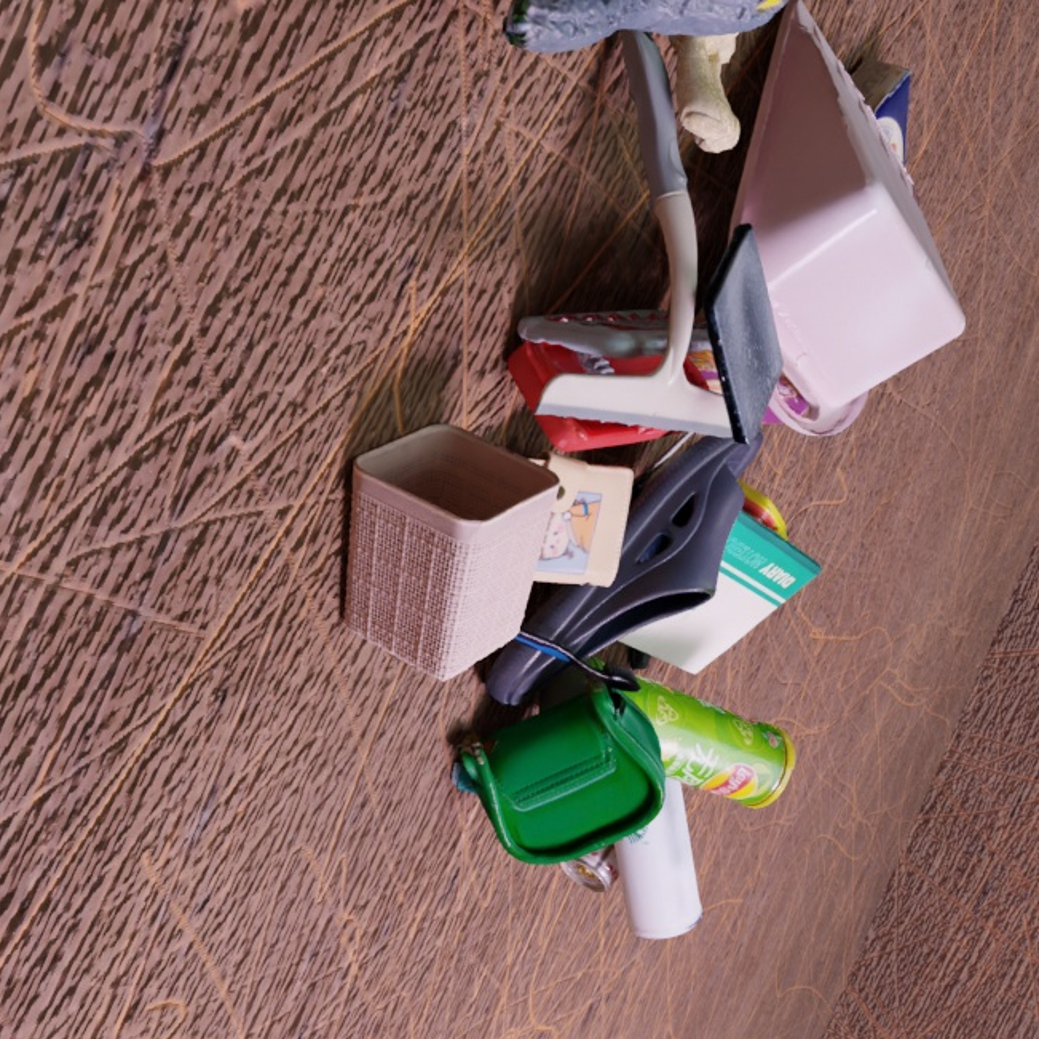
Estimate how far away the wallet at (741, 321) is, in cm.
90.1
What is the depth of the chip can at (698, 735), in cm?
115.2
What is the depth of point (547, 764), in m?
1.01
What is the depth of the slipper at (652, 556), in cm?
103.9
